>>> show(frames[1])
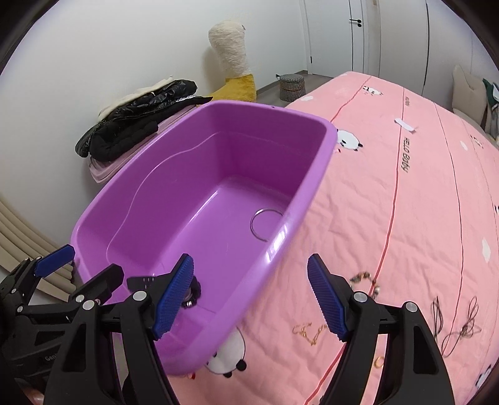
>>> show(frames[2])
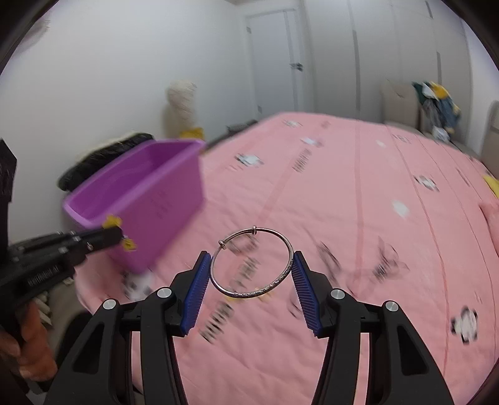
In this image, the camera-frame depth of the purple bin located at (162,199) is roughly thirty-eight centimetres.
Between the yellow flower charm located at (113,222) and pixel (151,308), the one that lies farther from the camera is the yellow flower charm located at (113,222).
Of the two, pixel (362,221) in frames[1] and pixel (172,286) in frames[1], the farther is pixel (362,221) in frames[1].
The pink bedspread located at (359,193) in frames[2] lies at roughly fifty-two centimetres from the camera.
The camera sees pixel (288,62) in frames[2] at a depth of two hundred eleven centimetres.
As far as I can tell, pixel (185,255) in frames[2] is forty-one centimetres from the camera.
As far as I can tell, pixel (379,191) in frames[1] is thirty-seven centimetres from the camera.
